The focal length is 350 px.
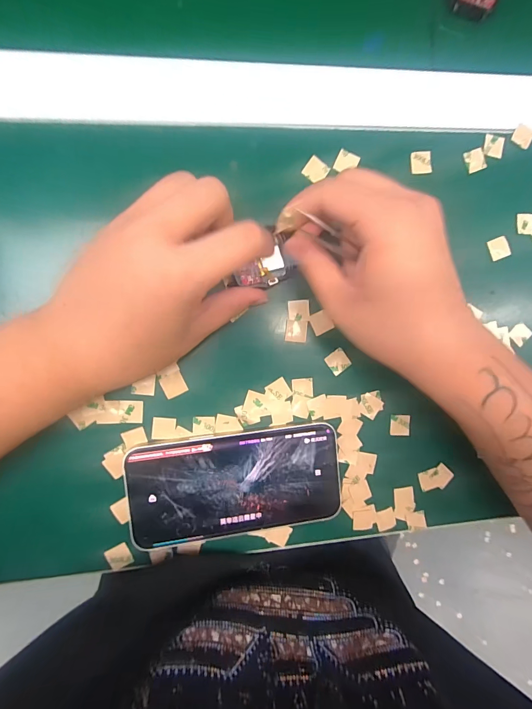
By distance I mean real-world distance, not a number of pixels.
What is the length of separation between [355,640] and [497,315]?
0.248m

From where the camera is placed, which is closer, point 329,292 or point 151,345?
point 151,345

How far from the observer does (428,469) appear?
0.890 feet

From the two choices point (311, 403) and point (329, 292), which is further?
point (311, 403)

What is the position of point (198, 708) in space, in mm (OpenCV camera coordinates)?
(-31, 163, 163)

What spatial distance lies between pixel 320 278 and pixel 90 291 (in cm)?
12.7

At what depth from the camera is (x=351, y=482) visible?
26.2 cm

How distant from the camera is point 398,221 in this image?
6.79 inches

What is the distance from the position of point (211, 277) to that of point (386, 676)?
240 mm

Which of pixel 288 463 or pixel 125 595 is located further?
pixel 288 463

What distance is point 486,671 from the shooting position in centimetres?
22.9

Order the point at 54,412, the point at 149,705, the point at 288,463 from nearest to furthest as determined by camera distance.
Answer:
1. the point at 149,705
2. the point at 54,412
3. the point at 288,463

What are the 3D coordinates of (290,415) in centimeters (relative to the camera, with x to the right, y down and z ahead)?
(1.7, 4.4, 25.3)

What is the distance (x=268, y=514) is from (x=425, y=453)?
0.416 ft

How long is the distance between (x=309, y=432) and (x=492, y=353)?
0.400 ft

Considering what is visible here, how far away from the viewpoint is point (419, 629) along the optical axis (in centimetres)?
26.5

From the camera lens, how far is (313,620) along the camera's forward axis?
0.237 metres

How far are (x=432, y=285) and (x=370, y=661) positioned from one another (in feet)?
0.726

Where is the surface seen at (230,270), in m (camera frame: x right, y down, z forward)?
(-0.018, -0.043, 0.183)

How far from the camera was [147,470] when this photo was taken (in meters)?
0.233

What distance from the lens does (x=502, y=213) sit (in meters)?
0.270

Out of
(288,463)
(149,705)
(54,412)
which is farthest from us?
(288,463)

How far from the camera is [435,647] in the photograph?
0.807ft
